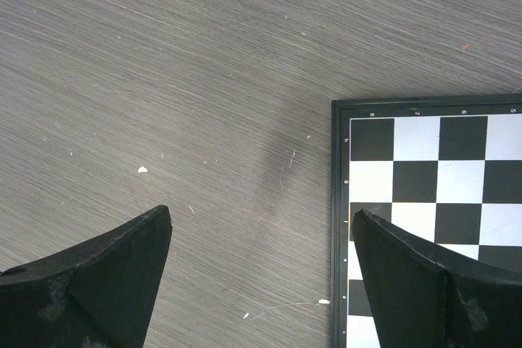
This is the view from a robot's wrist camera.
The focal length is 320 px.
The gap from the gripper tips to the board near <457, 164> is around 0.193 m.
